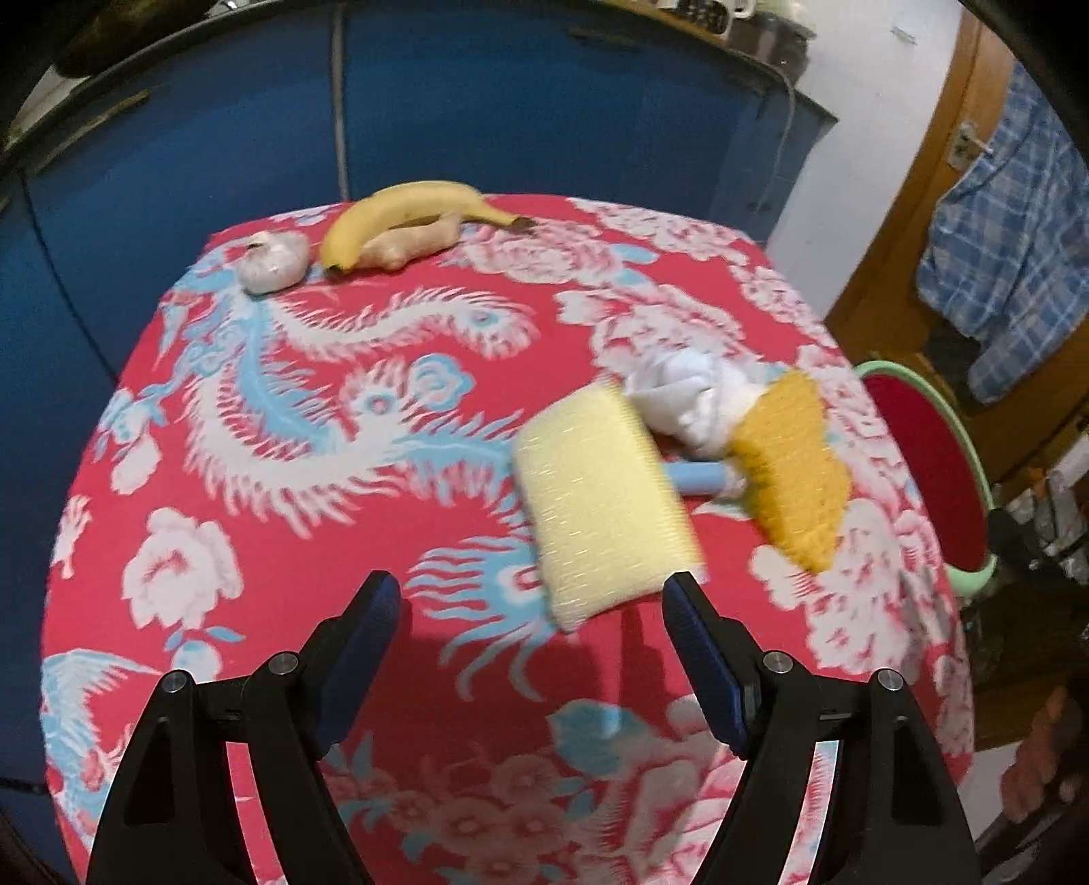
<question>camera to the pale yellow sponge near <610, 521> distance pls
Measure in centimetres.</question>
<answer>14.3 centimetres</answer>
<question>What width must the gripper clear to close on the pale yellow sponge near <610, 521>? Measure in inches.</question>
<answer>2.0 inches</answer>
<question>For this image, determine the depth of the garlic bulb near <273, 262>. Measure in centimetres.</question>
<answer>20.9 centimetres</answer>
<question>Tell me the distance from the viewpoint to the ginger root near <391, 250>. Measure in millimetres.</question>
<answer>237 millimetres</answer>
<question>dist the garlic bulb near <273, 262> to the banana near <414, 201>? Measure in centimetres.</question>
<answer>11.8 centimetres</answer>
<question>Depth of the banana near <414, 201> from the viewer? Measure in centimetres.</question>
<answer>26.5 centimetres</answer>
